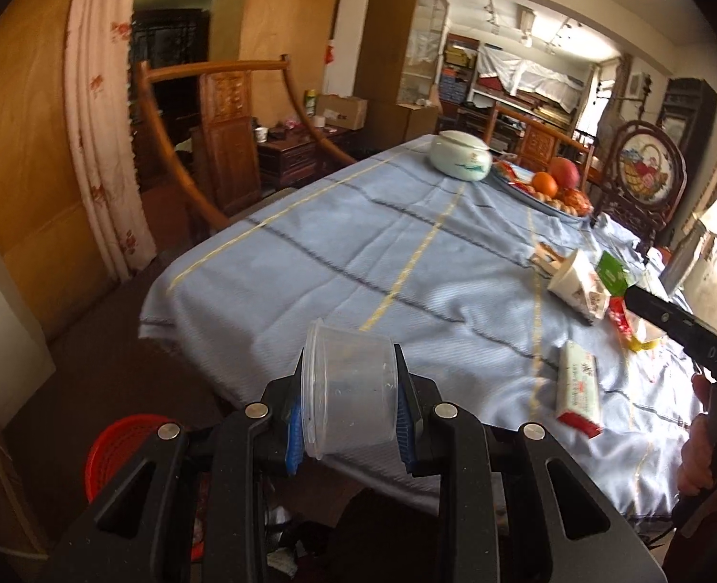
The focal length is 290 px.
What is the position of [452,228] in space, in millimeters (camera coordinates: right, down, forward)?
(128, -85, 380)

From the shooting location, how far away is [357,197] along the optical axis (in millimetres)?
391

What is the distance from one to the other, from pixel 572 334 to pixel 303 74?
2506 mm

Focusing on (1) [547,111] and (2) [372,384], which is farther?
(1) [547,111]

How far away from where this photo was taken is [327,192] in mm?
381

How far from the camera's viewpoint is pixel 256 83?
1.537m

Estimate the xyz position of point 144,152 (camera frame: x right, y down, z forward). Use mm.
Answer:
(-2102, -1348, 2088)

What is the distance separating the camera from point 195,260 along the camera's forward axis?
0.240 m

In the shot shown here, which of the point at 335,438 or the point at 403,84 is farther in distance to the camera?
the point at 403,84

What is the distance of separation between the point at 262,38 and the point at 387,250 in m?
2.009

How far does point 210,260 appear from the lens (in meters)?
0.243

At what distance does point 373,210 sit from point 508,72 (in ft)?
17.506

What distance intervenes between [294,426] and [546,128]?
151.0 centimetres

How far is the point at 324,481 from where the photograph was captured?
2.387ft

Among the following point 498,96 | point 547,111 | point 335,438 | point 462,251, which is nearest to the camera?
point 335,438

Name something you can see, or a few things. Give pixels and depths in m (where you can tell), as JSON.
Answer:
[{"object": "small clear plastic cup", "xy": [349, 391]}, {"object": "blue cloth", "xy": [333, 243], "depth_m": 0.304}]

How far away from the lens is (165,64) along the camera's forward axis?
2.107 m

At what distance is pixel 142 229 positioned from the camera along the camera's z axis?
50.79 inches
